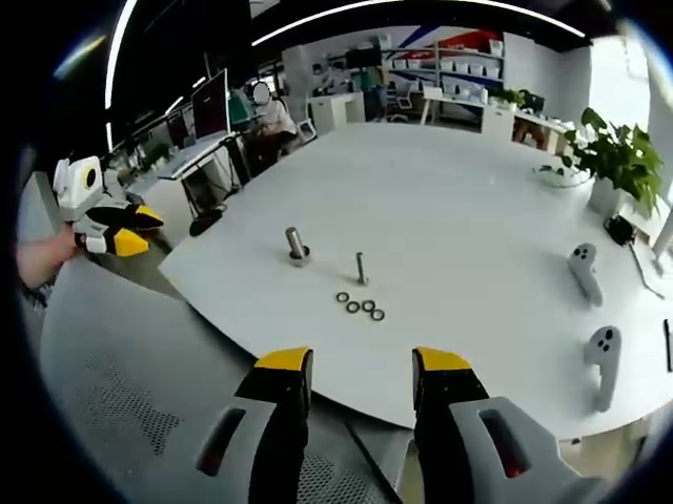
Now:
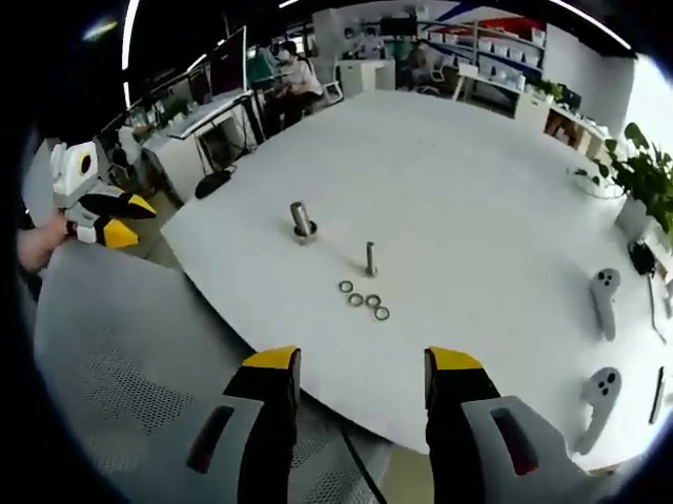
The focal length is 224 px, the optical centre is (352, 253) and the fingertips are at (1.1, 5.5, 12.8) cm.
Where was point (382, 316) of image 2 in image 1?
[378, 317]
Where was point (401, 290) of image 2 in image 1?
[393, 293]
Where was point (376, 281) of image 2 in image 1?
[370, 289]
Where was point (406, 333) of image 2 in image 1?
[401, 330]
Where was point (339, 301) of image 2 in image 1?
[337, 310]
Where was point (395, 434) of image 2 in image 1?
[408, 422]
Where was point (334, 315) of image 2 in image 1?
[334, 322]
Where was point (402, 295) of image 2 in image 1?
[394, 298]
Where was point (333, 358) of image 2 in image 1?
[339, 359]
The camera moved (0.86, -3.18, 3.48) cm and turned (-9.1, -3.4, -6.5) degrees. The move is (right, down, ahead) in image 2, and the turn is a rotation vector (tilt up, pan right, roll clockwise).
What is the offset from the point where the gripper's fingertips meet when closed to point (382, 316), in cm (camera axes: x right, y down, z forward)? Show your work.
Match in image 1: (378, 317)
Lens distortion: small
Without the rotation = (378, 317) rotated by (9.1, 3.4, 6.5) degrees = (385, 283)
Shift in y = 283 − 316 = -33 px
Pixels from centre = 283 − 253 = 30 px
Depth = (focal length × move down − pixels from centre × move ahead) ÷ shift = (224 × (-3.18) − 30 × 3.48) ÷ (-33) = (-712.32 − 104.4) ÷ (-33) = -816.72 ÷ (-33) = 24.7 cm
Right of the camera ≈ 3.4 cm
Down from the camera ≈ 7.3 cm
From the fingertips = (right, down, depth) − fingertips = (3.4, 7.3, 24.7) − (1.1, 5.5, 12.8) = (2.3, 1.8, 11.9) cm
Is that point where the fingertips would close? no
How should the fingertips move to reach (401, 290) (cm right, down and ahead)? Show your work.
Match in image 1: (393, 293)
Lens distortion: small
Without the rotation = (393, 293) rotated by (9.1, 3.4, 6.5) degrees = (403, 262)
Shift in y = 262 − 290 = -28 px
Pixels from centre = 262 − 253 = 9 px
Depth = (focal length × move down − pixels from centre × move ahead) ÷ shift = (224 × (-3.18) − 9 × 3.48) ÷ (-28) = (-712.32 − 31.32) ÷ (-28) = -743.64 ÷ (-28) = 26.6 cm
Right of the camera ≈ 5.9 cm
Down from the camera ≈ 4.5 cm
From the fingertips = (right, down, depth) − fingertips = (5.9, 4.5, 26.6) − (1.1, 5.5, 12.8) = (4.8, -1.0, 13.8) cm
Is that point where the fingertips would close? no
